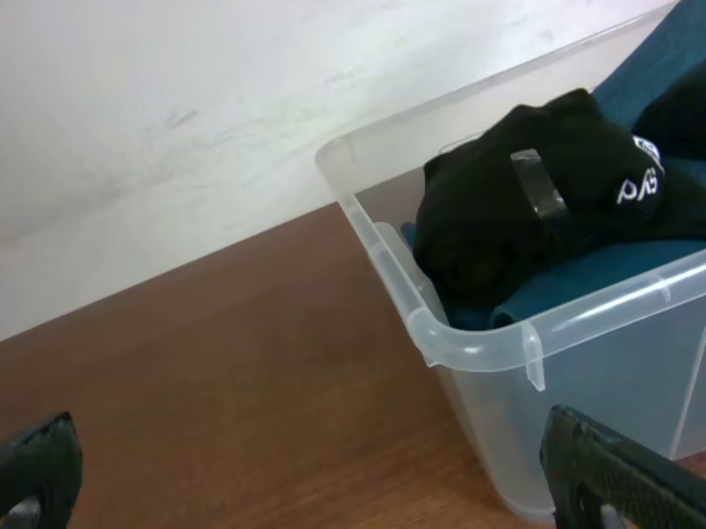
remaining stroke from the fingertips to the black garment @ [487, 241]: 5.6 inches
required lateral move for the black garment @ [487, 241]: right
